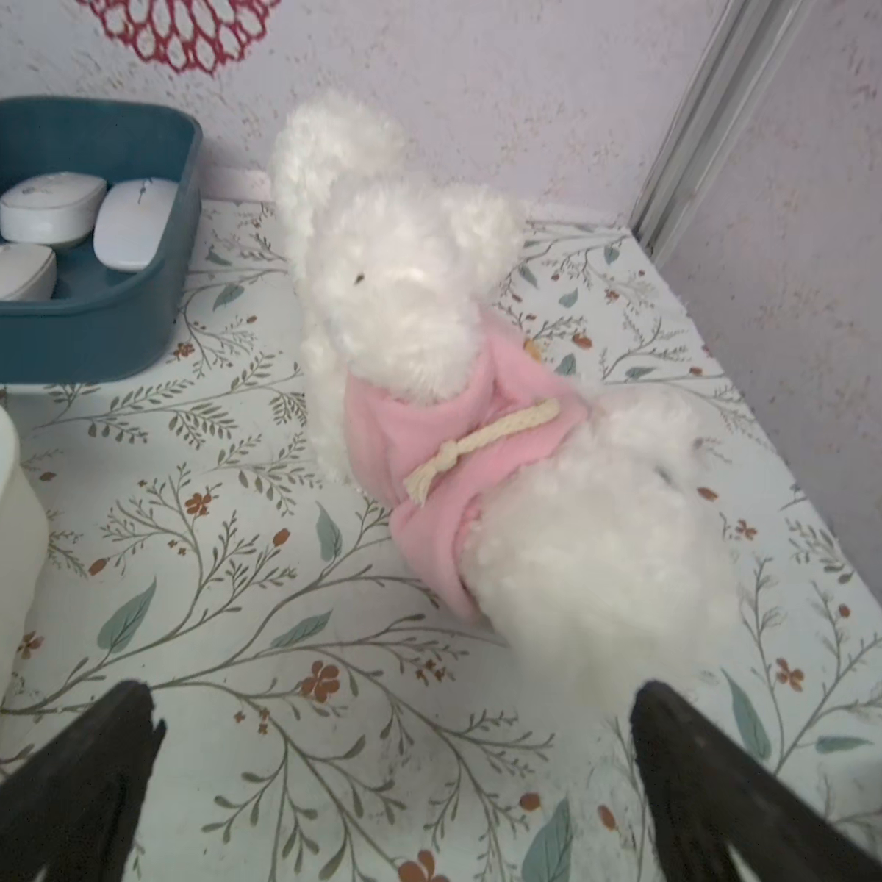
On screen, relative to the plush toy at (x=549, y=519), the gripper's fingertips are lower.
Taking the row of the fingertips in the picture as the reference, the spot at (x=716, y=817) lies below it.
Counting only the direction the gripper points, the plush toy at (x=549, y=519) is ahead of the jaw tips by 6.3 centimeters.
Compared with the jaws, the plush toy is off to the right.
